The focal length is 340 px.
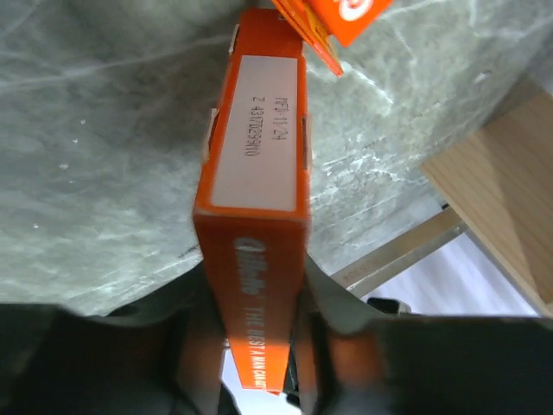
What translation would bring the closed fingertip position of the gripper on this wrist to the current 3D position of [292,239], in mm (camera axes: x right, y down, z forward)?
(10, -11, -76)

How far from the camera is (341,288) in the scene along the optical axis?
9.4cm

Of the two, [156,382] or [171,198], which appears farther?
[171,198]

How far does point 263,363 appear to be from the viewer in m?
0.158

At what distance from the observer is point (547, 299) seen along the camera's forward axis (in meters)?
0.350

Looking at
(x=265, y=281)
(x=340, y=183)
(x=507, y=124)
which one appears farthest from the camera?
(x=507, y=124)

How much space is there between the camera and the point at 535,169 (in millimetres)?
410

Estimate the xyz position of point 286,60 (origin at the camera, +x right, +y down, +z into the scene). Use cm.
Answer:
(0.3, -4.6, 10.4)

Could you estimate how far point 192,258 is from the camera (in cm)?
30.3

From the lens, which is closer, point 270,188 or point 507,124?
point 270,188

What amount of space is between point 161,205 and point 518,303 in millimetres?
906

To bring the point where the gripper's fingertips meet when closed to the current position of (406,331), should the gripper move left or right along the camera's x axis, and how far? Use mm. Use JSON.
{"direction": "right", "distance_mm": 19}

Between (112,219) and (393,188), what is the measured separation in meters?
0.367

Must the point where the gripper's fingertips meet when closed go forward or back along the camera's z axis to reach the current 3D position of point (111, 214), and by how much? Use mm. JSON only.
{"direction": "forward", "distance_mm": 44}

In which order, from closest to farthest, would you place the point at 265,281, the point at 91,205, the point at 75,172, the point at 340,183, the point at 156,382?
1. the point at 156,382
2. the point at 265,281
3. the point at 75,172
4. the point at 91,205
5. the point at 340,183

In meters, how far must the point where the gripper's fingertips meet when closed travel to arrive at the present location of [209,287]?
0.057

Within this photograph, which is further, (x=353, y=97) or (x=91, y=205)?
(x=353, y=97)

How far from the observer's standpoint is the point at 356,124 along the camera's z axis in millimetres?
255

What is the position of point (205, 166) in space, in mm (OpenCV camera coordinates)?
(-16, -10, 77)

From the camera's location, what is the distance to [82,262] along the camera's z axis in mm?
217

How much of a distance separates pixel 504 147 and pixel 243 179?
469 mm

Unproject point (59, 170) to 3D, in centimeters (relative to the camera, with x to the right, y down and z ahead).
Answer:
(-9.6, -1.7, 14.8)

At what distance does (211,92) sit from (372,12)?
76 millimetres

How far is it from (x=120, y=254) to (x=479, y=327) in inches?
9.39

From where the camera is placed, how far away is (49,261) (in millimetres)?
199

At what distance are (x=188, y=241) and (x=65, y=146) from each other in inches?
5.55

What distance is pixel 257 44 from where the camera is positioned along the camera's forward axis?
0.110m
